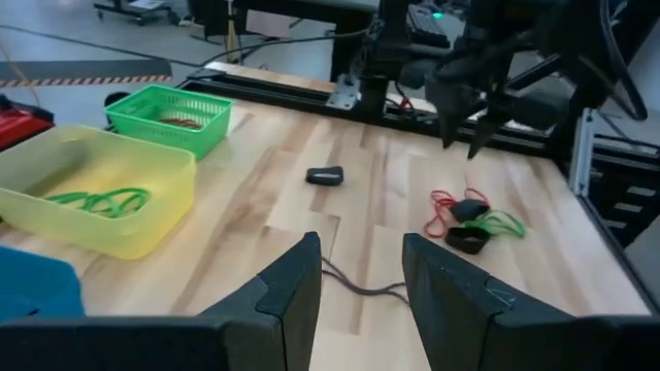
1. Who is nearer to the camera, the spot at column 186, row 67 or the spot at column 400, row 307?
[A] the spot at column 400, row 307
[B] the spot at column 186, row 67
A
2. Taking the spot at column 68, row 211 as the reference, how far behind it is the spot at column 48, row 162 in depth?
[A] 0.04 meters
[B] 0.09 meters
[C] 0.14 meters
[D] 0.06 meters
B
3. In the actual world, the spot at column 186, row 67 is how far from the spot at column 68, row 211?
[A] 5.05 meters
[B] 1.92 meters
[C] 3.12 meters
C
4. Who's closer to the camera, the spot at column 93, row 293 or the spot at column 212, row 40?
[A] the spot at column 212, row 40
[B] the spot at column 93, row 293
B
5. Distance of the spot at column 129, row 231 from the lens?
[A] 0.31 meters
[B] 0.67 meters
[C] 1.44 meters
A
